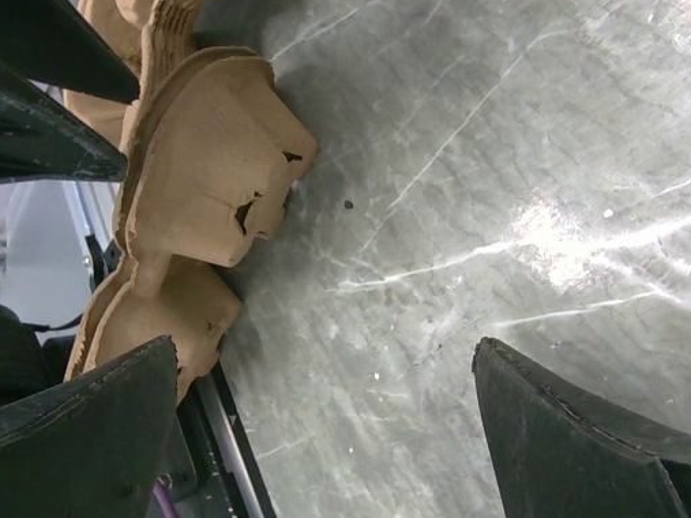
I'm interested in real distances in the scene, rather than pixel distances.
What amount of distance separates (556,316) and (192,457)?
0.27 meters

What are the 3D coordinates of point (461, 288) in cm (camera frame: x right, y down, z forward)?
(4.8, 1.2, 22.4)

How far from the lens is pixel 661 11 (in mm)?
173

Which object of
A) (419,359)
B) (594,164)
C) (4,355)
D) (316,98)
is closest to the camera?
(594,164)

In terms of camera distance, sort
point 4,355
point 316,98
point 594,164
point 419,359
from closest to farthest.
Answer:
1. point 594,164
2. point 419,359
3. point 316,98
4. point 4,355

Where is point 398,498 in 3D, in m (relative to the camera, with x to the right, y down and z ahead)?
(0.025, 0.113, 0.249)

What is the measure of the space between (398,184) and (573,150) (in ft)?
0.26

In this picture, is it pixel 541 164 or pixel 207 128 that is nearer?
pixel 541 164

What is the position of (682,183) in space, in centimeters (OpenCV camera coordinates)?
(10.7, -2.4, 16.9)

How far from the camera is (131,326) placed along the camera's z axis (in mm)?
270

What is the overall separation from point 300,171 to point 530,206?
0.12m

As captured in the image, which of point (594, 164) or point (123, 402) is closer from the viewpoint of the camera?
point (123, 402)

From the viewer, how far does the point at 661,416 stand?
0.17 meters

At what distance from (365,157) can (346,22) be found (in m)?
0.07

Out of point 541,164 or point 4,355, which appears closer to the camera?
point 541,164

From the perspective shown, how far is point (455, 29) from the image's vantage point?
22.3 cm

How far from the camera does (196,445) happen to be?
361mm

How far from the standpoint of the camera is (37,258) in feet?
1.85

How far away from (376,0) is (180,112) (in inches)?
4.14

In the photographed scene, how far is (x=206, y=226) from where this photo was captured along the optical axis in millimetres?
243

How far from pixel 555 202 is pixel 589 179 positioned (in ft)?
0.05

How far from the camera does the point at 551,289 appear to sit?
0.20 metres

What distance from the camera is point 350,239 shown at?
26.6 cm
